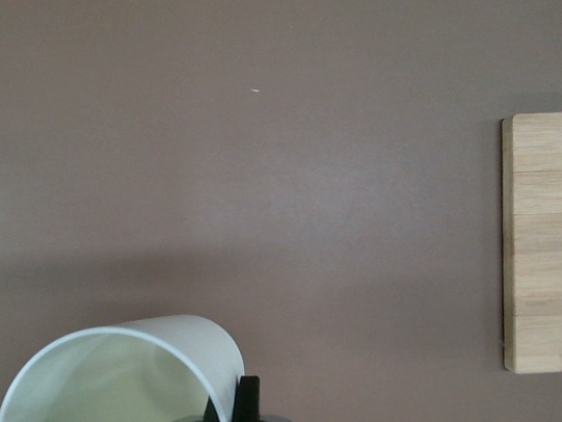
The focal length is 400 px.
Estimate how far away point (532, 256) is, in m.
0.360
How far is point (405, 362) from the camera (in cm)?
37.4
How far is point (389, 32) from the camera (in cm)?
35.6
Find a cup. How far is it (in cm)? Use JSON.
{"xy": [136, 376], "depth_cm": 19.9}
